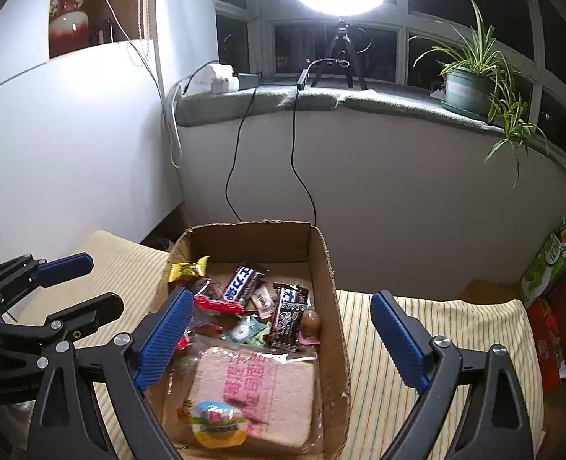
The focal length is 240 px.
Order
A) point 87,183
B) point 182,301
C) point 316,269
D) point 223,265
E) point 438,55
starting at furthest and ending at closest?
point 438,55 → point 87,183 → point 223,265 → point 316,269 → point 182,301

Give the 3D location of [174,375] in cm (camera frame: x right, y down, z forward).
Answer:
(-11.3, 15.3, 19.4)

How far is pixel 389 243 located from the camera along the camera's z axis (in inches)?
22.85

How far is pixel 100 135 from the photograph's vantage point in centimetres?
37.6

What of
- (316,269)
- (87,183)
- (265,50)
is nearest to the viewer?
(316,269)

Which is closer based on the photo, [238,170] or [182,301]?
[182,301]

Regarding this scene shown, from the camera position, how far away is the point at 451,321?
222 millimetres

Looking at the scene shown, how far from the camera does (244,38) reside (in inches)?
35.44

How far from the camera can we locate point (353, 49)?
1.408 ft

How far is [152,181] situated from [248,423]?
2.039 ft

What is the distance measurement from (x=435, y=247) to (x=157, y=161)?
800 mm

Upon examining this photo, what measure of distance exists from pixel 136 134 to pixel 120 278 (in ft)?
1.256

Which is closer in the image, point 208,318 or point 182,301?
point 182,301

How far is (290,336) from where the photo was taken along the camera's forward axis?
202 mm

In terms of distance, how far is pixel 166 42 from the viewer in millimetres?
438

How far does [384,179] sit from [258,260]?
0.343 meters

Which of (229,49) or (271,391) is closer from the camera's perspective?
(271,391)

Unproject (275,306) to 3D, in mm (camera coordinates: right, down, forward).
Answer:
(-9, 86, 256)

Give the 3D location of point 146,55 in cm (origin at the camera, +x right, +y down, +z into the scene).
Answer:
(-35.2, -45.1, 40.5)

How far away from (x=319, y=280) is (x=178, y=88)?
62.5 cm

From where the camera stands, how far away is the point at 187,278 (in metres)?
0.237

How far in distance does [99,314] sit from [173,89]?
0.649m

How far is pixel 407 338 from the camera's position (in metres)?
0.074
